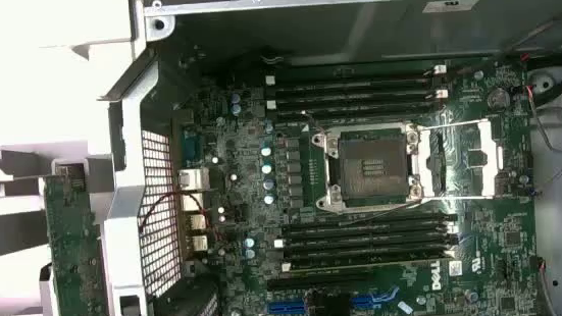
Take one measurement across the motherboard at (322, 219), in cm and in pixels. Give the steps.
Physical span ≈ 30.4 cm
Edge pixels: (187, 226), (534, 210)
Span in pixels = √((534 - 187)² + (226 - 210)²) = 347 px
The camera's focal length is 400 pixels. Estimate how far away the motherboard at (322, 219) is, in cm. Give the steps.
Distance from the camera = focal length · physical span / span in pixels = 400 · 30.4 / 347 = 35.0 cm
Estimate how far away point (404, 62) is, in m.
0.35
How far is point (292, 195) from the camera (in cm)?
34.7
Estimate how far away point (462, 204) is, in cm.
35.4
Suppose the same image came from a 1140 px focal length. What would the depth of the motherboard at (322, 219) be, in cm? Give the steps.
Distance from the camera = focal length · physical span / span in pixels = 1140 · 30.4 / 347 = 99.9 cm
